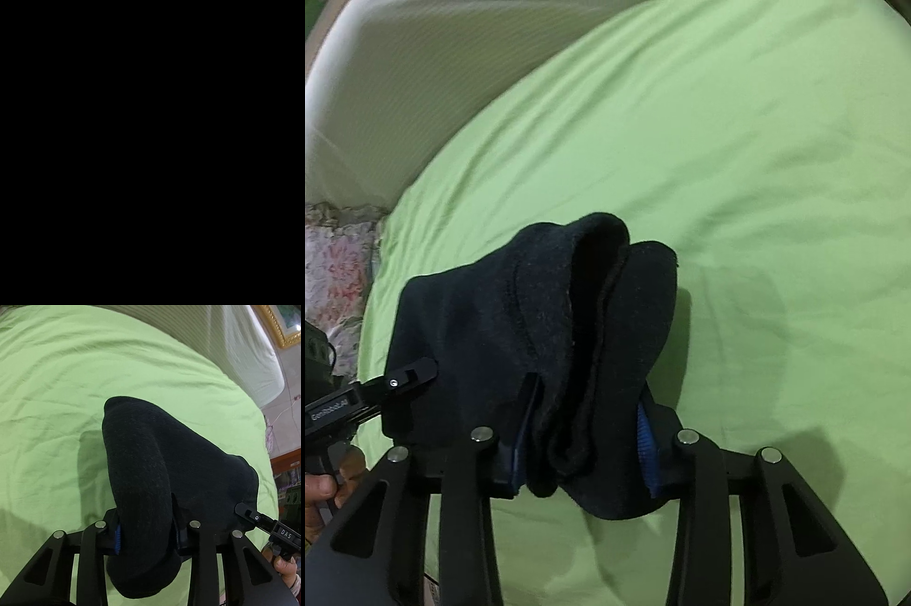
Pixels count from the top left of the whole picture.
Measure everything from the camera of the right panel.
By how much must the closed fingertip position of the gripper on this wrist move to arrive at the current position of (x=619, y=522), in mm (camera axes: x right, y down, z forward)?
(18, 88, 4)

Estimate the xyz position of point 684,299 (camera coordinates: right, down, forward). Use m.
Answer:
(0.042, -0.002, 0.152)

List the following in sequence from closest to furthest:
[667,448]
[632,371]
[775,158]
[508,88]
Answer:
[667,448]
[632,371]
[775,158]
[508,88]

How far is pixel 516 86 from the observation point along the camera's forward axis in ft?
0.96

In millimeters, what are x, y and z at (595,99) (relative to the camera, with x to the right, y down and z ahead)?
(-8, -204, 235)

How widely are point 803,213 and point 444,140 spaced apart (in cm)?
49.3

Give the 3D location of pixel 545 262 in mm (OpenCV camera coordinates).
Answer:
(-23, -15, 104)

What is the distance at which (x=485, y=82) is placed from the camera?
28.9 cm

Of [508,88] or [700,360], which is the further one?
[508,88]

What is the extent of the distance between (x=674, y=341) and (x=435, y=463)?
0.12m

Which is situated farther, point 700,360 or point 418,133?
point 418,133

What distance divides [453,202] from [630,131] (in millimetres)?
249

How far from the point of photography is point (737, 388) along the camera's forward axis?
0.13 metres

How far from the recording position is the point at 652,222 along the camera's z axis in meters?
0.18

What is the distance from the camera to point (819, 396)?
104mm

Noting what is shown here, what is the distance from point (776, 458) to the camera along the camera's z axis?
0.07 meters

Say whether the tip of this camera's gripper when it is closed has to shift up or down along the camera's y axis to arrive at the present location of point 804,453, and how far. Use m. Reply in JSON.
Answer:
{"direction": "down", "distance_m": 0.031}

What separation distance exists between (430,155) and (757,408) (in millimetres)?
554

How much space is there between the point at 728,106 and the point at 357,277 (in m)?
0.67

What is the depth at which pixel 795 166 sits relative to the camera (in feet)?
0.41

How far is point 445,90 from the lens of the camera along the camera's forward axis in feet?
0.92

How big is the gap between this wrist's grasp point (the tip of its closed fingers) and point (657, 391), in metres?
0.04

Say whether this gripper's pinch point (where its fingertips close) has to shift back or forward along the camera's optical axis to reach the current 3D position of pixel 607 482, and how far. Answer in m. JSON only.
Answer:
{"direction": "back", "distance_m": 0.038}

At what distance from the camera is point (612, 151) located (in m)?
0.21

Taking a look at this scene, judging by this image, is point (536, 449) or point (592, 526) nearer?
point (536, 449)

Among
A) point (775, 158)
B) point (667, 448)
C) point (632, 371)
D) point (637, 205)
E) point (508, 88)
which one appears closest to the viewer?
point (667, 448)

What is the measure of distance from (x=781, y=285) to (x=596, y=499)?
126mm
